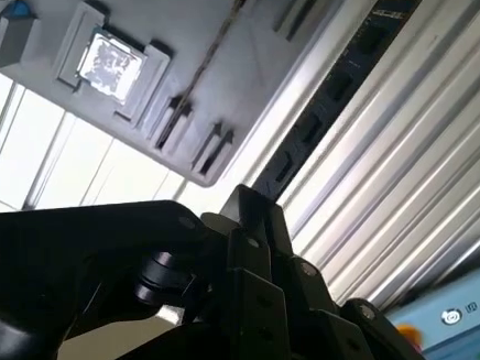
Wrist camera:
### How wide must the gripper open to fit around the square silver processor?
Best guess: 35 millimetres.

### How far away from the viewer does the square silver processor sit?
Estimated at 285 millimetres.

